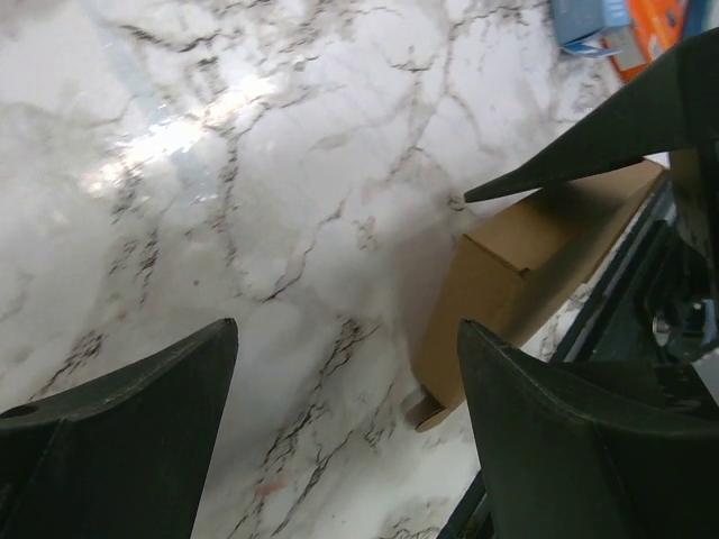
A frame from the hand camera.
pixel (21, 293) distance from lens (millimetres): 119
pixel (142, 139) depth from viewpoint (millimetres): 138
pixel (272, 182) depth value (millimetres): 165
pixel (36, 409) camera depth (millimetres): 75
pixel (231, 136) to pixel (546, 413) depth separation (millimetres): 79
